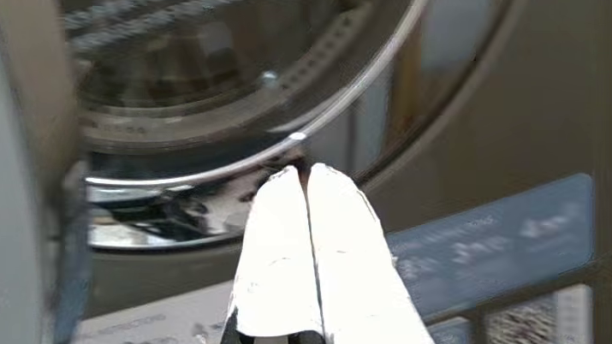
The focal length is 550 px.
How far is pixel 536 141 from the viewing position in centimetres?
44.8

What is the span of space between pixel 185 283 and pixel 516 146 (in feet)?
0.917

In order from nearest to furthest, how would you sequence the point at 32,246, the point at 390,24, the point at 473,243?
1. the point at 32,246
2. the point at 390,24
3. the point at 473,243

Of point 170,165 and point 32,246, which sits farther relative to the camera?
point 170,165

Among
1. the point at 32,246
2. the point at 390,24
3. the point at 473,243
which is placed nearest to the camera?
the point at 32,246

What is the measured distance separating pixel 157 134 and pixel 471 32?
229mm

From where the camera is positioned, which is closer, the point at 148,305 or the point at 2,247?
the point at 2,247

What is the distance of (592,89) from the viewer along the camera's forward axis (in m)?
0.443

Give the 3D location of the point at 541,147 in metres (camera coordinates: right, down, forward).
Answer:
(0.182, -0.018, 0.451)

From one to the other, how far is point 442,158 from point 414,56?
0.274 feet

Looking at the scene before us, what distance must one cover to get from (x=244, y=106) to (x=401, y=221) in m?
0.156

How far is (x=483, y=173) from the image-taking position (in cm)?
44.9

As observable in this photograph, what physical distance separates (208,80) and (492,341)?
0.348 metres

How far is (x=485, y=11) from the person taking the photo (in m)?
0.399

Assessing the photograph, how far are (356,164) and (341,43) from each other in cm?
8.8

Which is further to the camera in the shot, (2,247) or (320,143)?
(320,143)

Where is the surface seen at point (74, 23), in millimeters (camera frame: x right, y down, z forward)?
(-150, -96, 358)

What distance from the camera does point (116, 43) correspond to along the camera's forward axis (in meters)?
0.366

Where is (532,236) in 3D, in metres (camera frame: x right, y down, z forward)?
(0.189, 0.055, 0.481)

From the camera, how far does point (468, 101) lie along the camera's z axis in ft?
1.385

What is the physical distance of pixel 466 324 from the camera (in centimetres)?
50.4

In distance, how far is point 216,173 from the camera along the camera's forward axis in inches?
15.78

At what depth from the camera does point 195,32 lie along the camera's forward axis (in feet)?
1.226
